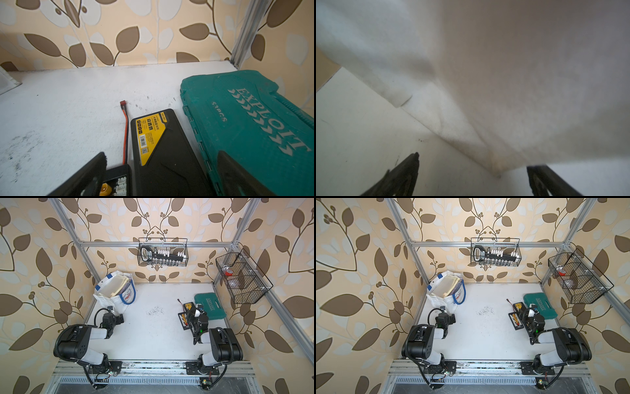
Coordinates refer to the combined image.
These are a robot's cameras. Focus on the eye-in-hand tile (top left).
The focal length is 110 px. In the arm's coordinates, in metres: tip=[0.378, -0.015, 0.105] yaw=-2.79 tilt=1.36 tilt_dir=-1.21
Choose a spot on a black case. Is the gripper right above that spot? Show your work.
Black case: pixel (171, 169)
Where the gripper would land: (163, 184)
Error right in the image ≈ 0.011 m
Error up in the image ≈ 0.015 m
Image right, in the arm's axes = (cos(yaw), sin(yaw)) = (cos(-2.79), sin(-2.79)) = (-0.939, -0.344)
Image up, in the arm's axes = (-sin(yaw), cos(yaw)) = (0.344, -0.939)
Move = error right × image right + error up × image up = 0.011 × (-0.939, -0.344) + 0.015 × (0.344, -0.939) = (-0.005, -0.018) m
Goal = tip + move = (0.378, -0.015) + (-0.005, -0.018) = (0.373, -0.033) m
Length of the move = √((-0.005)² + (-0.018)²) = 0.019 m
Lined up (within 0.02 m)? 0.019 < 0.02, so yes
